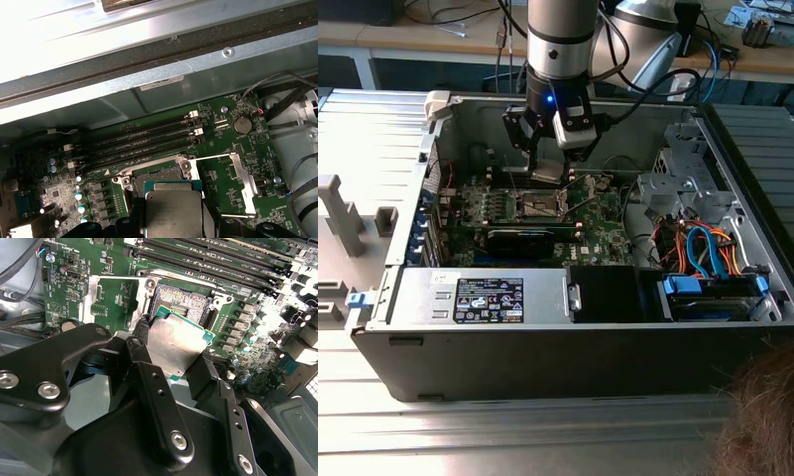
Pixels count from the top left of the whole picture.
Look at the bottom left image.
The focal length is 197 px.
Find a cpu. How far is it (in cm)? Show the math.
Pixel: (175, 344)
Edges: (148, 331), (196, 358)
Apparent size = √((196 - 148)² + (358 - 331)²) = 55 px
True size ≈ 4.1 cm
Distance = focal length × true size / apparent size = 197 × 4.1 / 55 = 14.7 cm
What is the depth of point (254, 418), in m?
0.101
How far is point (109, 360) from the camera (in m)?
0.110
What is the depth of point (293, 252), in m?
0.178
